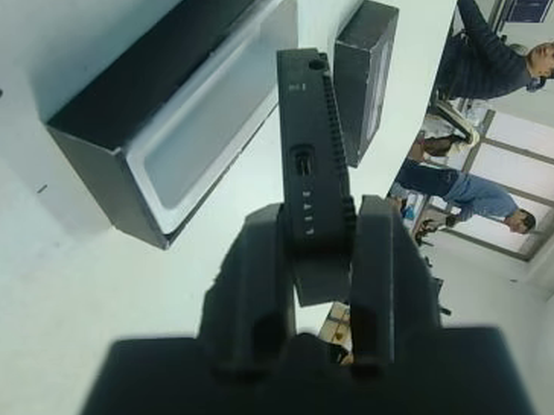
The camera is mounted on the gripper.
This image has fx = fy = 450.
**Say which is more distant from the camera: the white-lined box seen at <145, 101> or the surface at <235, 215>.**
The surface at <235, 215>

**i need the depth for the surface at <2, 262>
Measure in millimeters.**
About 124 millimeters

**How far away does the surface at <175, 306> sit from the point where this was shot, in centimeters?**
About 22.2 centimeters

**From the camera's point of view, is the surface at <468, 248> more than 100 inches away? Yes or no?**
Yes

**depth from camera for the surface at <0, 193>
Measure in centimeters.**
About 11.7 centimeters

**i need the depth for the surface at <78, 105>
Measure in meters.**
About 0.124 meters

